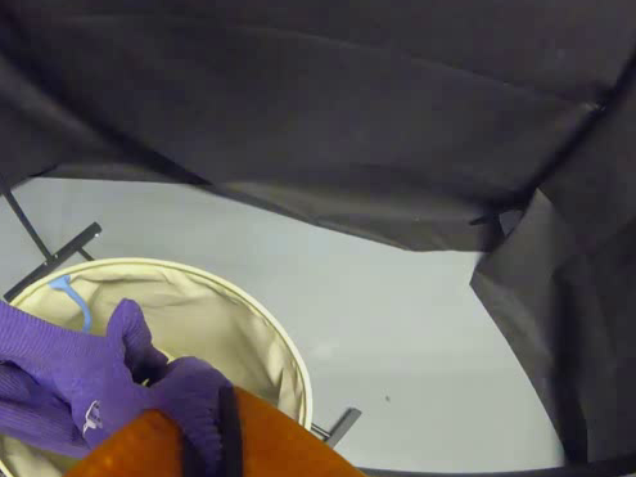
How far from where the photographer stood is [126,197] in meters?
0.998

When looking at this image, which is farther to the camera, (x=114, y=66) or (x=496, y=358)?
(x=496, y=358)

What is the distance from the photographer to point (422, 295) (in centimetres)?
104.2

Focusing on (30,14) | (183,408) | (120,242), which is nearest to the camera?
(183,408)

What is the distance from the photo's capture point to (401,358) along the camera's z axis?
96.4cm

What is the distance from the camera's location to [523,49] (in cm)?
62.8

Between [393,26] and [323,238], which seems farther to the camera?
[323,238]

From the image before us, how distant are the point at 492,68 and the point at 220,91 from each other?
0.528m

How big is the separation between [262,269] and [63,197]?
59.5 centimetres

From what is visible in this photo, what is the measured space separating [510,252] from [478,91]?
510 millimetres

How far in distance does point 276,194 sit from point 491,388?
31.81 inches

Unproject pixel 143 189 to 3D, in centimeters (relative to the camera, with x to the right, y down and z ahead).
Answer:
(-46.0, -14.7, 101.4)

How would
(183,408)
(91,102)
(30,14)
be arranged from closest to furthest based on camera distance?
(183,408) < (30,14) < (91,102)

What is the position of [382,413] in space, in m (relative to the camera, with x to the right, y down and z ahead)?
(0.175, 0.462, 0.895)

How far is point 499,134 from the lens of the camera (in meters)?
0.809

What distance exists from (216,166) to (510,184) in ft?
2.354

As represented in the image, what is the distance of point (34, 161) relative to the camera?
85.9cm

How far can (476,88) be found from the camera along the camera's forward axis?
2.328ft

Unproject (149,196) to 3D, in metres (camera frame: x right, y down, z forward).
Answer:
(-0.439, -0.126, 1.011)

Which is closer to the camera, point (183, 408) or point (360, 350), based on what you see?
point (183, 408)

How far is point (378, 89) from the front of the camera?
718mm

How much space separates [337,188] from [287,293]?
1.004 feet

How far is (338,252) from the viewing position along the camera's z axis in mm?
1047
